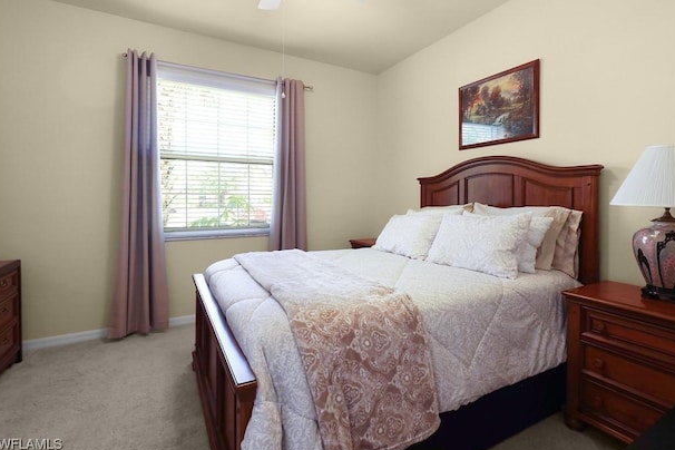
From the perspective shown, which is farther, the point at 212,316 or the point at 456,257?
the point at 456,257

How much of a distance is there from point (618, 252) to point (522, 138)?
0.98 meters

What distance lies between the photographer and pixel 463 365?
1.42m

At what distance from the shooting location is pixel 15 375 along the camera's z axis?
229cm

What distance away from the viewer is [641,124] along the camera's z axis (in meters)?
1.90

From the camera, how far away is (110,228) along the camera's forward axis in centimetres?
292

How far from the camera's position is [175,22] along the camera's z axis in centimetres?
295

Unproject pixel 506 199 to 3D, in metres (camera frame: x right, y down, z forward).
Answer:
(1.26, -0.19, 2.56)

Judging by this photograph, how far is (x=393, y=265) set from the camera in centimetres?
216

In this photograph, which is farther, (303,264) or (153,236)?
(153,236)

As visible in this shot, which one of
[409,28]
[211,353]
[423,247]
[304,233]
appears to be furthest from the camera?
[304,233]

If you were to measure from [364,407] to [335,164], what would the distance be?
9.98 ft

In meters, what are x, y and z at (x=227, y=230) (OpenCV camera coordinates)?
(-1.09, 0.05, 3.45)

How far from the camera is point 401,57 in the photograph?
359 cm

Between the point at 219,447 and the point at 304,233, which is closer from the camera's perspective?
the point at 219,447

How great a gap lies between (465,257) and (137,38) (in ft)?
10.4

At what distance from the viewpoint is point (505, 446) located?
1.62 meters

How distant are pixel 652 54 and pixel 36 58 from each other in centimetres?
408

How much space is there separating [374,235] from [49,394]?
308cm

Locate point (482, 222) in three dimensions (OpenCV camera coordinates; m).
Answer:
(0.88, -0.02, 2.08)

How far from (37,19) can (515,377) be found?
13.0 ft

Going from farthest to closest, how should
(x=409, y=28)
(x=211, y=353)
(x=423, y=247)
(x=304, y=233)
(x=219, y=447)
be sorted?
(x=304, y=233) → (x=409, y=28) → (x=423, y=247) → (x=211, y=353) → (x=219, y=447)

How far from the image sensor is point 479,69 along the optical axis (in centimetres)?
282
